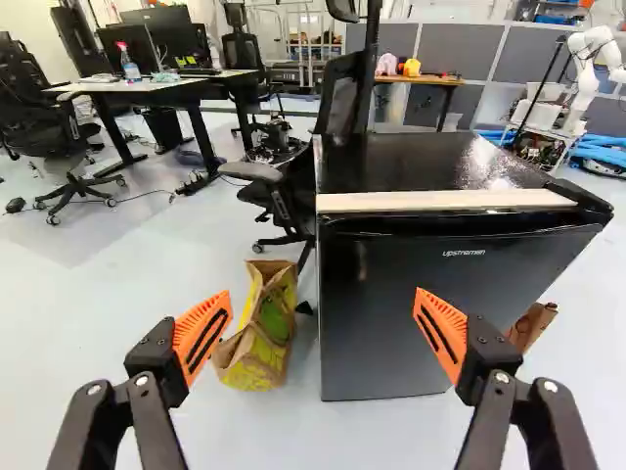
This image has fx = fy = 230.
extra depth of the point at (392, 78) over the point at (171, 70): 53 centimetres
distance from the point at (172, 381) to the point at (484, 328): 17 centimetres
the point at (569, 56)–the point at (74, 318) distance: 406 centimetres
